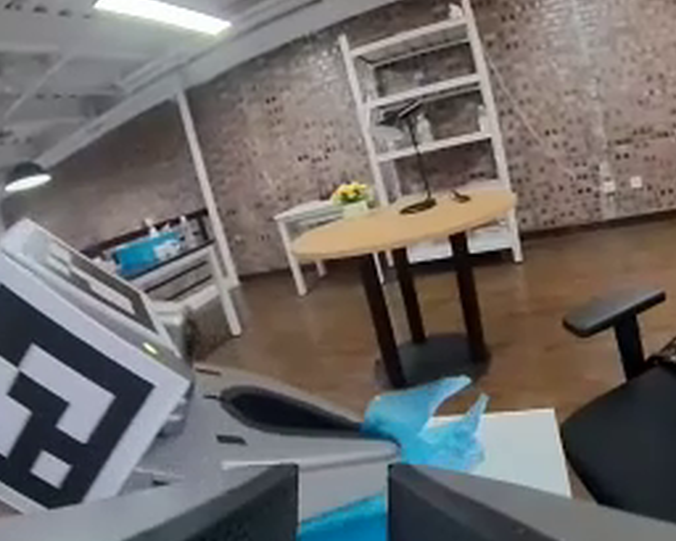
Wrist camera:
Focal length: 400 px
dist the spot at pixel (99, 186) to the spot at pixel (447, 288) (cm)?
492.8 cm

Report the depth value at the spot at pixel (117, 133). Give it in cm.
468.4 cm

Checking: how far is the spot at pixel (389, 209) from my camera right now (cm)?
192.3 cm

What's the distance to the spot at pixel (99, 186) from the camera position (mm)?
5080 mm

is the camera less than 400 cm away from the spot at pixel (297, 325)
yes

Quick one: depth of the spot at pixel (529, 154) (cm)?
314.1 cm

